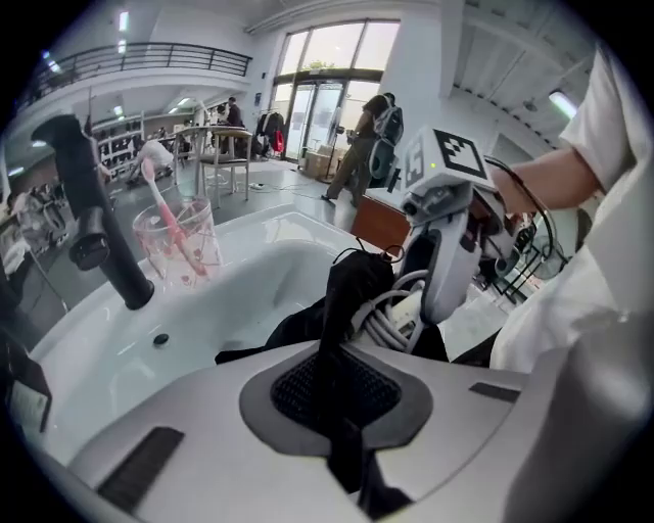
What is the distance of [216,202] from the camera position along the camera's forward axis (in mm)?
1260

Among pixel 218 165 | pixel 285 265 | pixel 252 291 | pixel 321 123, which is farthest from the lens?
pixel 321 123

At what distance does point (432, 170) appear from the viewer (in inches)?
4.16

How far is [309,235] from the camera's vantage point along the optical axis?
297mm

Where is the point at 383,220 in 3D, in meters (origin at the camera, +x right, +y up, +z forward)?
(0.291, 0.233, 0.780)

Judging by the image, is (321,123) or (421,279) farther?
(321,123)

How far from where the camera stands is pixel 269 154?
3.455m

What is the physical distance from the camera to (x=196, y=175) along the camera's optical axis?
1116 mm

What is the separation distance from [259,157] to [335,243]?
4.558 m

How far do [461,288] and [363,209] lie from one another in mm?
788

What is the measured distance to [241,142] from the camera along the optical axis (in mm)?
2880

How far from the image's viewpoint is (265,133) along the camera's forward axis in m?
3.116

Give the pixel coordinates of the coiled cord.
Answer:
(385, 328)

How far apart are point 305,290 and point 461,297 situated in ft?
0.828

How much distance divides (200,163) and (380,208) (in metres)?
1.660

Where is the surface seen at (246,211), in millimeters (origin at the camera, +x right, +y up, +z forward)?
(-759, 481, 1289)

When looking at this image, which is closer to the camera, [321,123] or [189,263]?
[189,263]

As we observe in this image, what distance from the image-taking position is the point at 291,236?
11.06 inches
